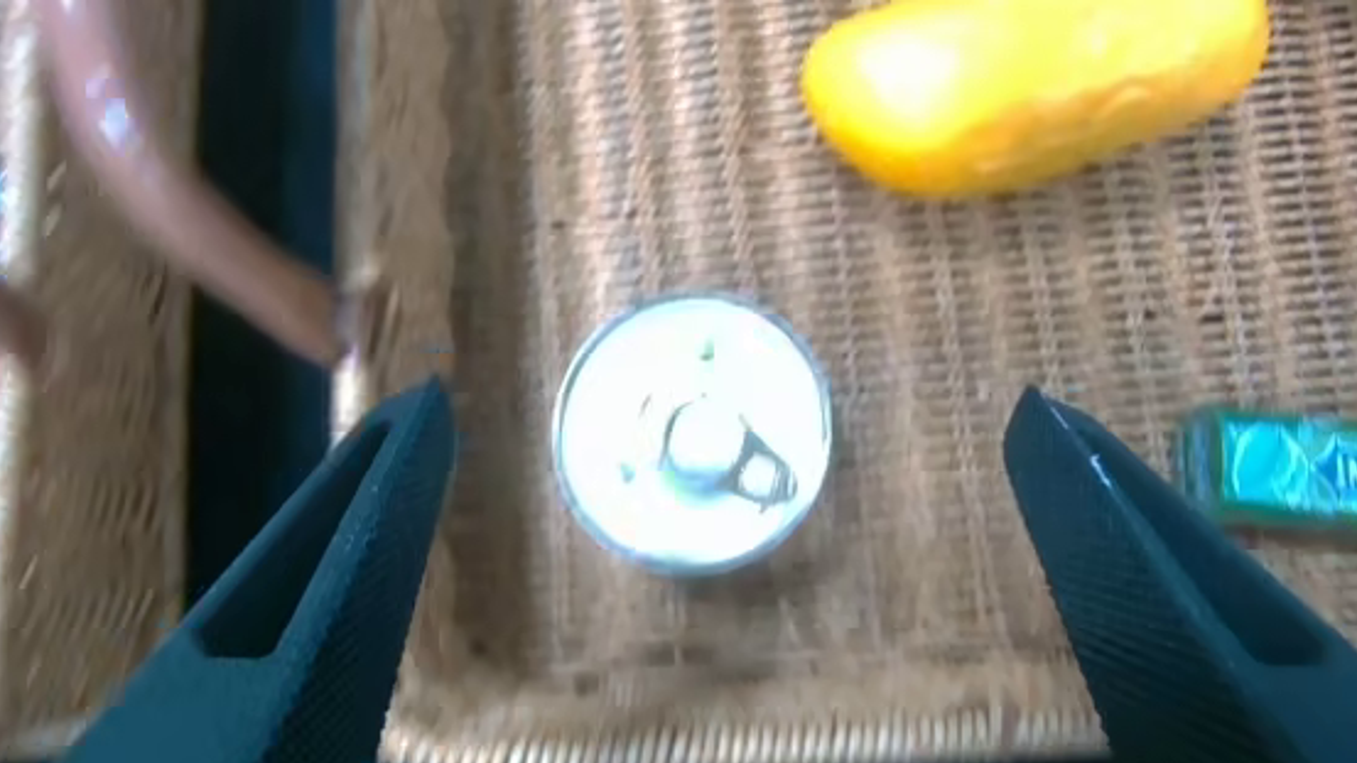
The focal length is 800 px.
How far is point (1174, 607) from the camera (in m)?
0.086
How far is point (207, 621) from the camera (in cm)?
8.3
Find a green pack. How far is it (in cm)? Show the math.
Position in the image: (1338, 467)
Opposite edges: (1314, 532), (1322, 417)
Size in the image = sqrt((1322 - 1314)**2 + (532 - 417)**2) = 115 px
Physical size ~ 3.0 cm
Distance from the camera = focal length * physical size / size in the image = 800 * 3.0 / 115 = 20.9 cm
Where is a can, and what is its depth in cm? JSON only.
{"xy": [695, 440], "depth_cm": 19.0}
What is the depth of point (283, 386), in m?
0.236
